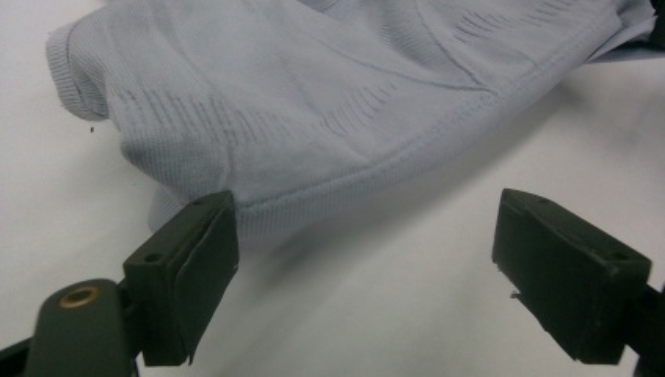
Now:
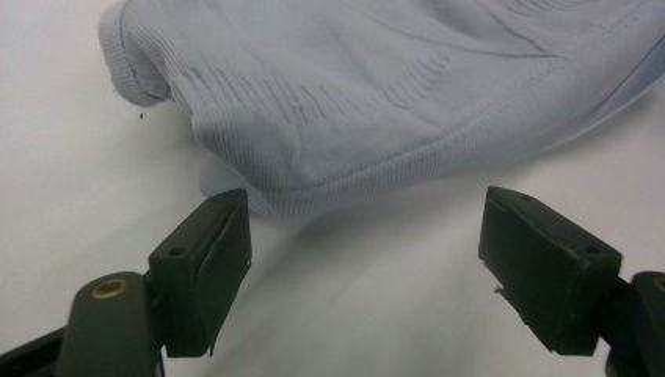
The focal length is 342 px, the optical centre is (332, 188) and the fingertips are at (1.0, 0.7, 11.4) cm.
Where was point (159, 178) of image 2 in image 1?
[117, 198]
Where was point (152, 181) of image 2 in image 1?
[111, 201]
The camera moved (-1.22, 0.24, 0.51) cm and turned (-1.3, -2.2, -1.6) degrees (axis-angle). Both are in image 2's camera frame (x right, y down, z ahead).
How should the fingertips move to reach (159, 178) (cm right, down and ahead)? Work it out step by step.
In image 1: (117, 198)
Lens distortion: small
Without the rotation = (117, 198) rotated by (1.3, 2.2, 1.6) degrees = (135, 184)
Shift in x = 135 - 159 = -24 px
Pixels from centre = 135 - 332 = -197 px
Depth = (focal length * move right - pixels from centre * move ahead) / shift = (342 * (-1.22) - (-197) * 0.51) / (-24) = (-417.24 - (-100.47)) / (-24) = -316.77 / (-24) = 13.2 cm
Right of the camera = (x - centre x) * depth / focal length = (159 - 332) * 13.2 / 342 = -6.7 cm
Down from the camera = (y - centre y) * depth / focal length = (178 - 188) * 13.2 / 342 = -0.4 cm
From the fingertips = (right, down, depth) - fingertips = (-6.7, -0.4, 13.2) - (1.0, 0.7, 11.4) = (-7.7, -1.1, 1.8) cm
Between the fingers? no
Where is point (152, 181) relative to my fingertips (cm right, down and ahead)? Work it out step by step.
In image 1: (111, 201)
Lens distortion: small
Without the rotation = (111, 201) rotated by (1.3, 2.2, 1.6) degrees = (129, 187)
Shift in x = 129 - 152 = -23 px
Pixels from centre = 129 - 332 = -203 px
Depth = (focal length * move right - pixels from centre * move ahead) / shift = (342 * (-1.22) - (-203) * 0.51) / (-23) = (-417.24 - (-103.53)) / (-23) = -313.71 / (-23) = 13.6 cm
Right of the camera = (x - centre x) * depth / focal length = (152 - 332) * 13.6 / 342 = -7.2 cm
Down from the camera = (y - centre y) * depth / focal length = (181 - 188) * 13.6 / 342 = -0.3 cm
From the fingertips = (right, down, depth) - fingertips = (-7.2, -0.3, 13.6) - (1.0, 0.7, 11.4) = (-8.2, -1.0, 2.2) cm
Between the fingers? no
